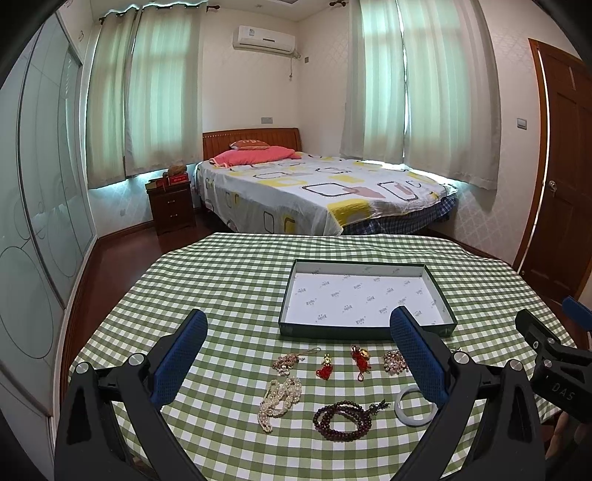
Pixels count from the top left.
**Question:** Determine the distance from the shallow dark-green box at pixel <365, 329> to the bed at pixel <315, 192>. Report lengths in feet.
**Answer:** Roughly 2.4 ft.

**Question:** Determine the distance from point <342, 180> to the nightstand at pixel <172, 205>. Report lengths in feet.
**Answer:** Roughly 5.5 ft.

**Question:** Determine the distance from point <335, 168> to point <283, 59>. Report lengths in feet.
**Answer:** Roughly 7.1 ft.

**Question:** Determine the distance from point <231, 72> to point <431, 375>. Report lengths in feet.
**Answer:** Roughly 10.2 ft.

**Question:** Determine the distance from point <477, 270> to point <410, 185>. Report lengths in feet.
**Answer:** Roughly 3.2 ft.

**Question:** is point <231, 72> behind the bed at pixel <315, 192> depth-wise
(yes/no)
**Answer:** yes

